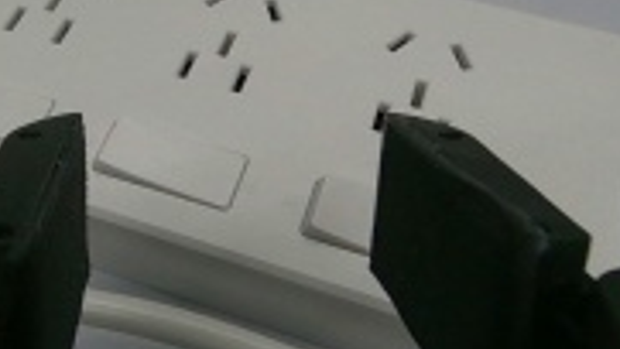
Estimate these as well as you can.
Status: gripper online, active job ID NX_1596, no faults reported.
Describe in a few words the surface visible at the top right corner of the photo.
A plain greyish surface
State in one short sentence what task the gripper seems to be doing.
The gripper seems to be reaching toward a switch on a white power strip, perhaps to press it.
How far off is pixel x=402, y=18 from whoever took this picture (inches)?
7.2
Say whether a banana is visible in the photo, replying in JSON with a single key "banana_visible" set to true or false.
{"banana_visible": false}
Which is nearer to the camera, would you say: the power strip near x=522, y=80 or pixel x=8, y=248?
pixel x=8, y=248
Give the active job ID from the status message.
NX_1596
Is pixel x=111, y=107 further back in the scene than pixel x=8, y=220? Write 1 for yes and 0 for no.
1
